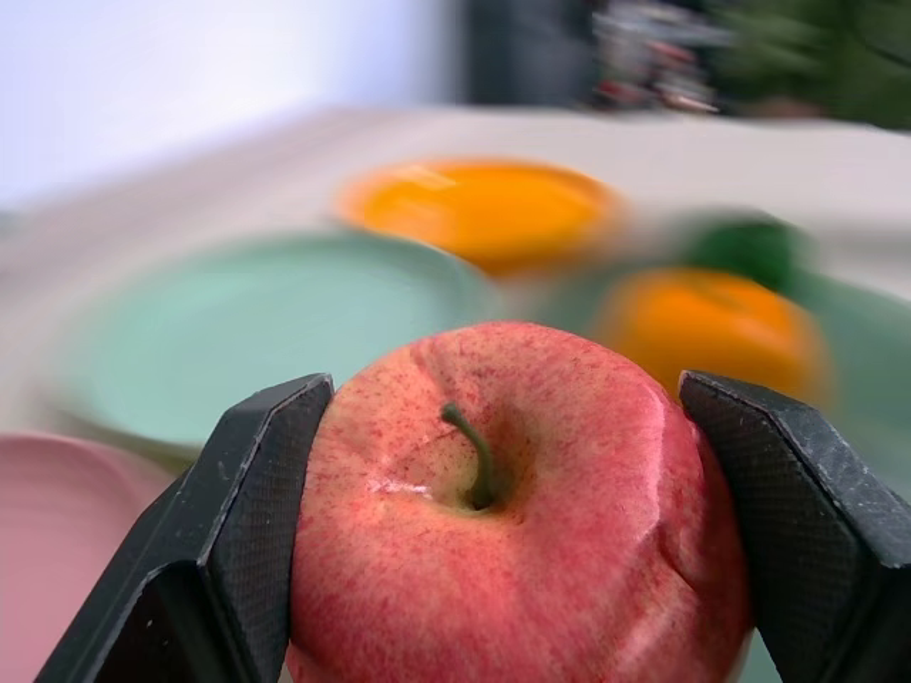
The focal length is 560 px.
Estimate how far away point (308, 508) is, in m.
0.08
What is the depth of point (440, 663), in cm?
6.1
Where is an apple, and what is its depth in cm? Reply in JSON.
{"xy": [517, 512], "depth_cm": 7.8}
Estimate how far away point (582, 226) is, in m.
0.39
